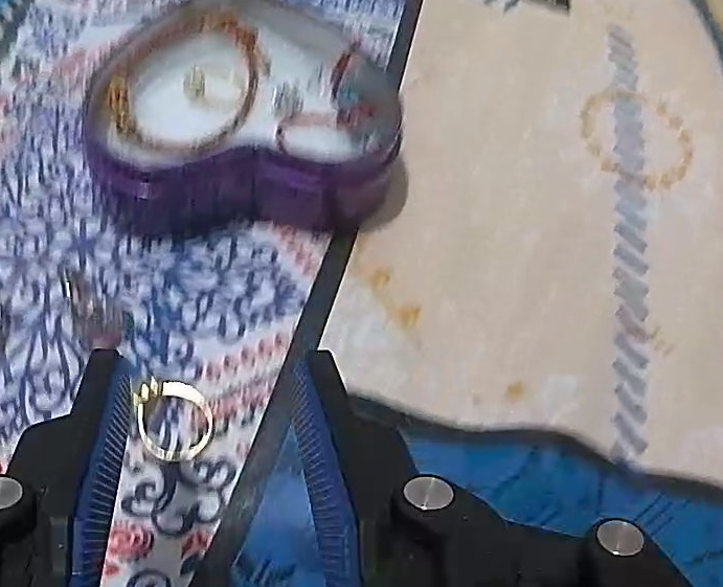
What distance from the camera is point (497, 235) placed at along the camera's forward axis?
21.6 centimetres

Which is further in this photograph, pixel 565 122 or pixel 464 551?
pixel 565 122

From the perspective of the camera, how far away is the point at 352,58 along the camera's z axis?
21.2cm

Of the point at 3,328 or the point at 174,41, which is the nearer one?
the point at 3,328

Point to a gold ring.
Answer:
[172, 418]

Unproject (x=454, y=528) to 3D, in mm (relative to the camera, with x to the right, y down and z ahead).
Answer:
(13, 30, 78)

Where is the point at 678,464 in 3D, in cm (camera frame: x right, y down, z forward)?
(9.9, 5.3, 17.6)

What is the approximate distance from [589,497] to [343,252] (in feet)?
0.343

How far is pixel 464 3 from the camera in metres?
0.275

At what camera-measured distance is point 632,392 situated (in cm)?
18.9

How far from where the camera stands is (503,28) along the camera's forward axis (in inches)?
10.76

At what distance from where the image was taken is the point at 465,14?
0.895 feet

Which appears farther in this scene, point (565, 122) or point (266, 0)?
point (565, 122)

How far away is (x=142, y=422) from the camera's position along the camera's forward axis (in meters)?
0.161

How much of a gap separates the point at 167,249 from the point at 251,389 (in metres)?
0.056

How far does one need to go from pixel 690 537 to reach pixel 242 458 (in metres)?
0.130

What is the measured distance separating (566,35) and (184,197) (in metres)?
0.203

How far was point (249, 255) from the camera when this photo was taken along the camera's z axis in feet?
0.639
